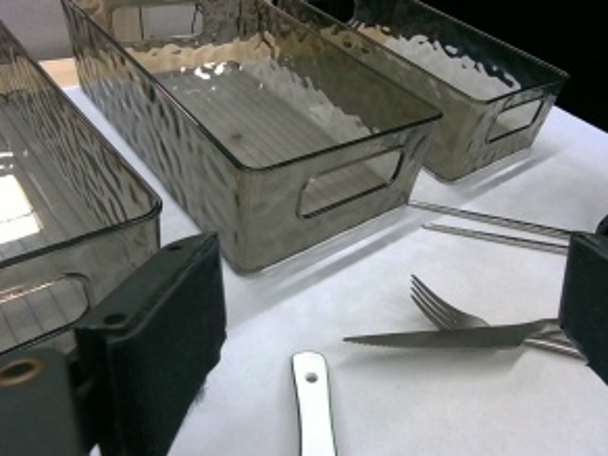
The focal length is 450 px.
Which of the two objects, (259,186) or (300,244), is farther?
(300,244)

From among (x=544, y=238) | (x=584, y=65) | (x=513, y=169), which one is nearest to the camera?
(x=544, y=238)

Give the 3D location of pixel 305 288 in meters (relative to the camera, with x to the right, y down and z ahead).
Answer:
(0.001, 0.035, 0.265)

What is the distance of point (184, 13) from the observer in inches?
16.49

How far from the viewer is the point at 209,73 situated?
17.63 inches

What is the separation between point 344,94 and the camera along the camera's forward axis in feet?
1.181

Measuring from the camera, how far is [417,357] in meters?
0.238

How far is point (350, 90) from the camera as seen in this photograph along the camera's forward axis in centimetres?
35.3

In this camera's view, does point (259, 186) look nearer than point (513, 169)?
Yes

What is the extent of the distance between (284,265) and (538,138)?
337 millimetres

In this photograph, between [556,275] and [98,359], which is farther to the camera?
[556,275]

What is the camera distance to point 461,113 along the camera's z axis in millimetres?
329

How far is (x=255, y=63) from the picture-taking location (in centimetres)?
44.8

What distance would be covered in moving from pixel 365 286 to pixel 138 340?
217 millimetres

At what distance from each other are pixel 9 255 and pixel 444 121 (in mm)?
296

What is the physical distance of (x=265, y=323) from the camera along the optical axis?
0.801ft

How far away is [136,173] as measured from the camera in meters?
0.200

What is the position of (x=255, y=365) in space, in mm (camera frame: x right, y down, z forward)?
(-23, 67, 225)

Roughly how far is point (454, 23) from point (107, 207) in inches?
15.81

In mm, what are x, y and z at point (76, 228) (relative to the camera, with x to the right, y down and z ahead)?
(-130, 0, 275)

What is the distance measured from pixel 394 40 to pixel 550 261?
34.7 cm

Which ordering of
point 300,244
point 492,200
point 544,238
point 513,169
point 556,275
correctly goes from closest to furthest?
1. point 300,244
2. point 556,275
3. point 544,238
4. point 492,200
5. point 513,169

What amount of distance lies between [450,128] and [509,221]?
0.087m
